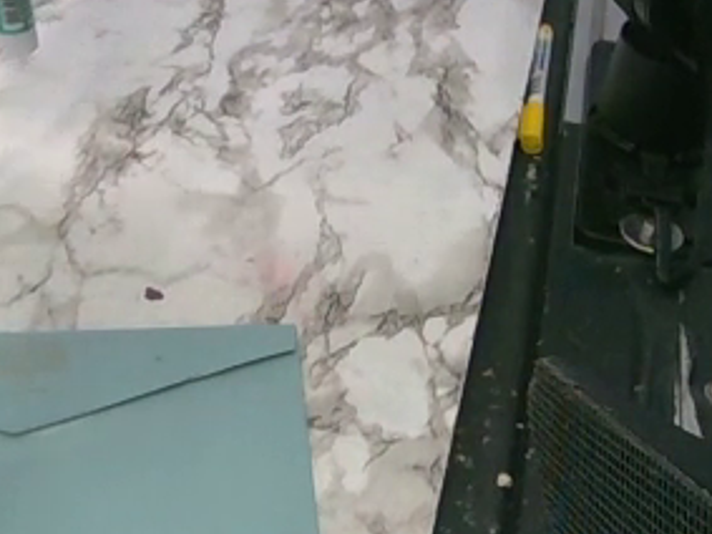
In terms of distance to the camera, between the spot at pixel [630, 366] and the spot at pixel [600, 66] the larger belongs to the spot at pixel [600, 66].
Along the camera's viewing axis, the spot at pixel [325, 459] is 37.7 cm out.
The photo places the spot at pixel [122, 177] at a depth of 49.0 cm.
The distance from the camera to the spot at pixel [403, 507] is 36.4 cm.
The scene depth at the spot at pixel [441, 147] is 54.0 cm.
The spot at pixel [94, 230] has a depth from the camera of 45.8 cm.
